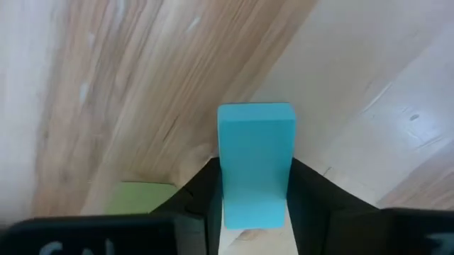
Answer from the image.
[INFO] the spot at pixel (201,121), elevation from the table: 0.0 inches.
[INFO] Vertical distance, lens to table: 3.4 inches.
